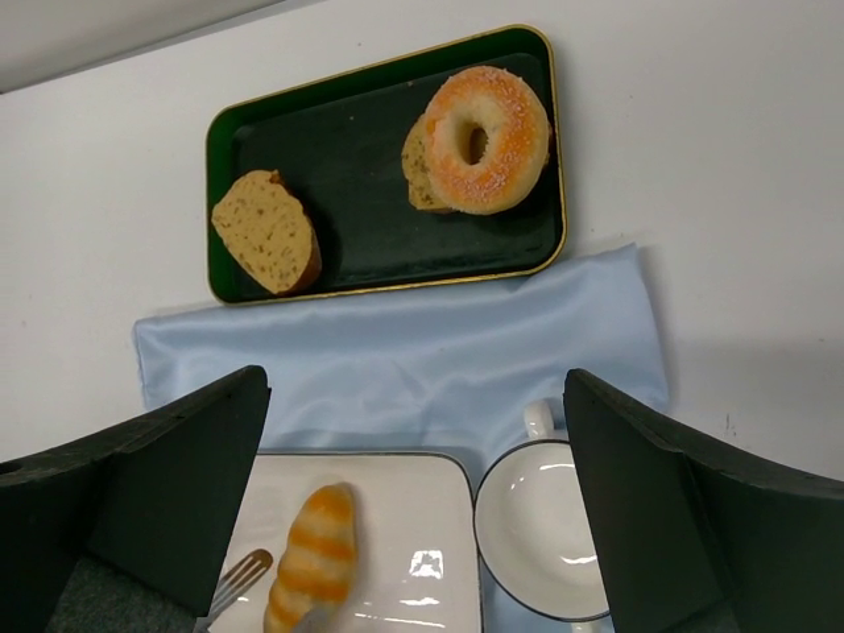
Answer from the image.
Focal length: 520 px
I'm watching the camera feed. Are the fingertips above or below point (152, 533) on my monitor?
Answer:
above
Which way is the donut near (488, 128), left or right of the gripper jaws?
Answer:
right
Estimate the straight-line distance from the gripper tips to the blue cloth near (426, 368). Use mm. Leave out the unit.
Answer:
241
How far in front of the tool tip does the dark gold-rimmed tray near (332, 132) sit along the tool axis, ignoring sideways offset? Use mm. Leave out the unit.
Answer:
315
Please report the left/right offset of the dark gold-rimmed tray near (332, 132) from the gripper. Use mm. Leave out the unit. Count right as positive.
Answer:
-81
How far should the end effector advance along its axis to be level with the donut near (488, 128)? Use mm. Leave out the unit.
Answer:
219
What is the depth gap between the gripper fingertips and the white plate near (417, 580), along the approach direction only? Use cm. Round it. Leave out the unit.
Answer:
1
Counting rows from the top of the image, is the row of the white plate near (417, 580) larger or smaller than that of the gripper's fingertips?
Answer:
larger
